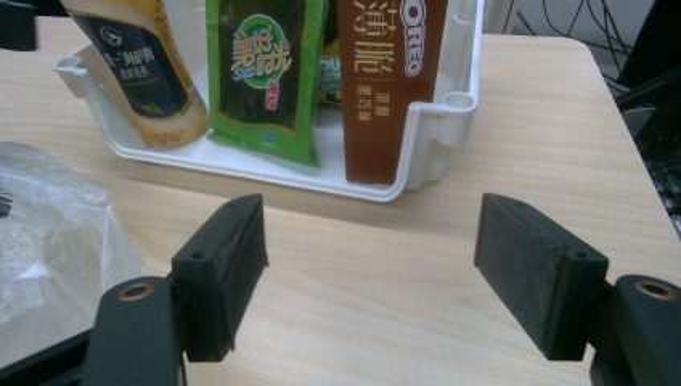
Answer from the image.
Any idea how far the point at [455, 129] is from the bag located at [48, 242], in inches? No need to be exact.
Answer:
Roughly 7 inches in a straight line.
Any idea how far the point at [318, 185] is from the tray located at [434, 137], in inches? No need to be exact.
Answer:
Roughly 3 inches in a straight line.
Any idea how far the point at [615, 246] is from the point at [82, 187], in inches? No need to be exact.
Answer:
Roughly 11 inches in a straight line.
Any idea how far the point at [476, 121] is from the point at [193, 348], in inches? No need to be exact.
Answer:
Roughly 12 inches in a straight line.
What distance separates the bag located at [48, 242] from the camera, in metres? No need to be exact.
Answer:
That's 0.11 metres.
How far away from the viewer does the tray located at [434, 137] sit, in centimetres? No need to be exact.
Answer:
It's roughly 20 centimetres from the lens.
